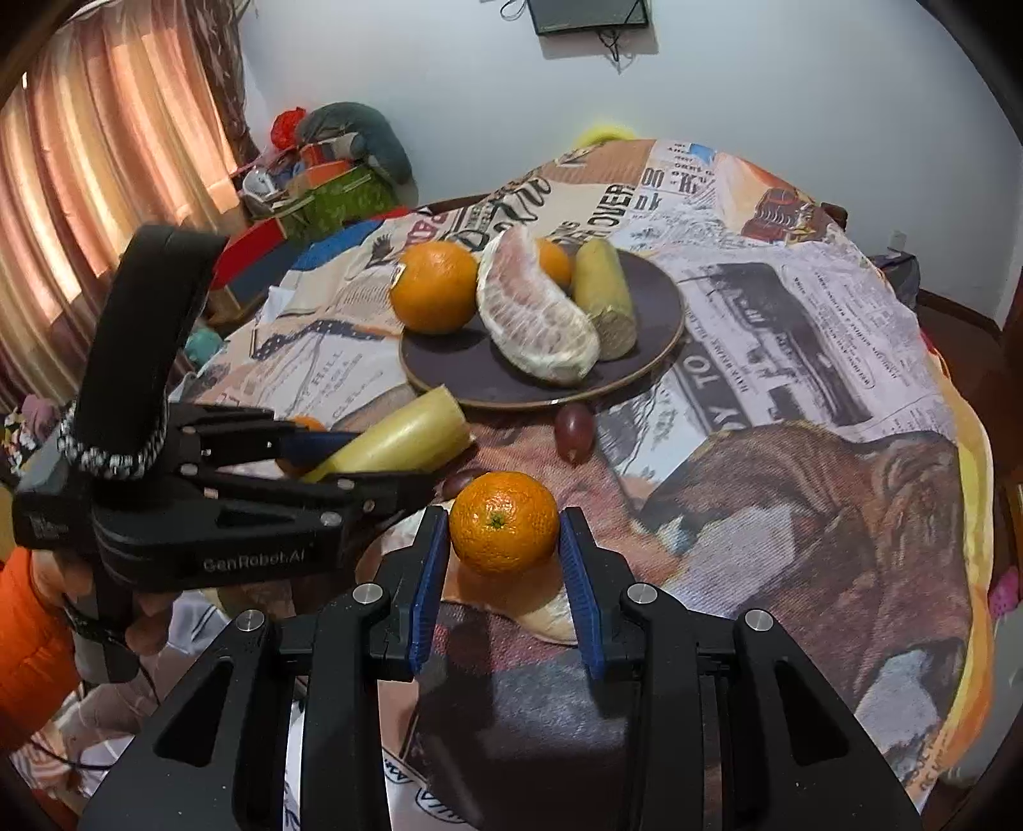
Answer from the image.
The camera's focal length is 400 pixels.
Prompt: Ignoring how they appear in the image, which is smaller: the peeled pomelo wedge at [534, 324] or the small orange at [502, 523]?
Response: the small orange

Prompt: Going by the photo, to move the peeled pomelo wedge to where the cloth at [800, 465] is, would you go right or left?
Response: right

Prompt: To reach the small orange at [502, 523], which way would the cloth at [800, 465] need to slide across the image, right or left?
Response: left

Prompt: Compared with the yellow fruit at [555, 261], which side is the cloth at [800, 465] on in the image, left or right?
Response: right

Prompt: For the plate at [463, 362], the stationary target, which direction must the cloth at [800, 465] be moved horizontally in the image?
Response: left

Prompt: In the photo, compared with the yellow fruit at [555, 261], is the small orange at [502, 523] down or up?
Response: down

Prompt: Does moving the yellow fruit at [555, 261] to where the small orange at [502, 523] is mean moving it farther from the camera or closer to the camera?
Response: closer

Prompt: would the peeled pomelo wedge travel farther from the camera or closer to it on its way to the small orange at [502, 523]?
Response: closer

